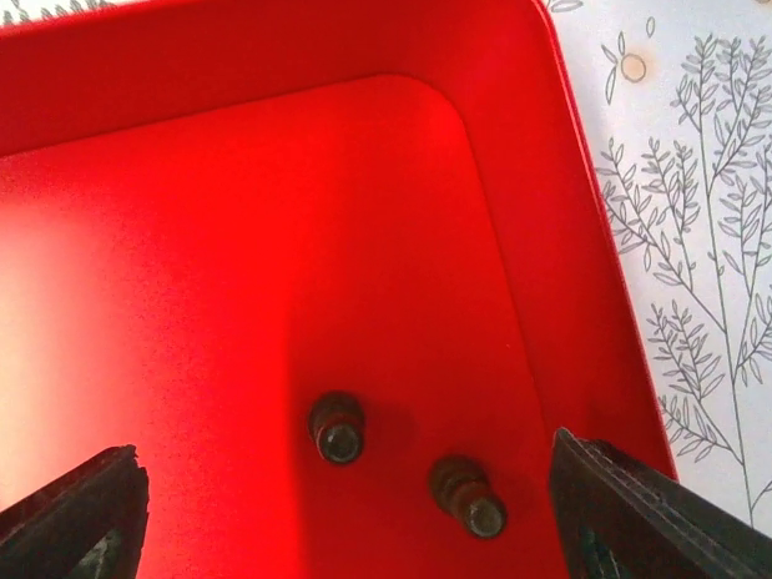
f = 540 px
To get the tool pointing straight at the red tray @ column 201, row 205, which way do I go and by how much in m? Just the number. Count left and down as positive.
Answer: 0.044, -0.029
Looking down the gripper's axis, how far ahead of the tips is the red tray in m? Just the number.
Answer: 0.067
